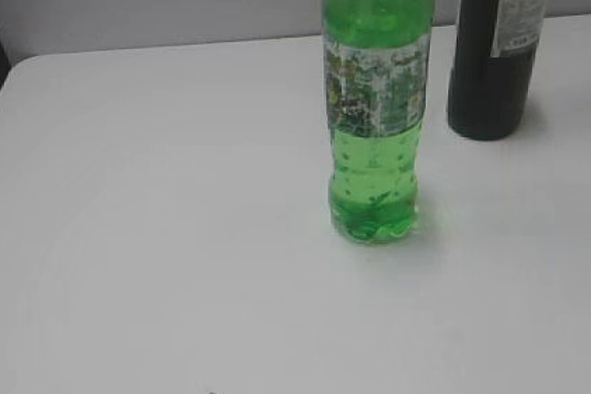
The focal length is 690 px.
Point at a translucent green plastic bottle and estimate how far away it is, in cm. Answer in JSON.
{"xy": [377, 7], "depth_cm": 35.5}
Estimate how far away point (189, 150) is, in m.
0.57
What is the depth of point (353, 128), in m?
0.41
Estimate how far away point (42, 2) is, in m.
0.64
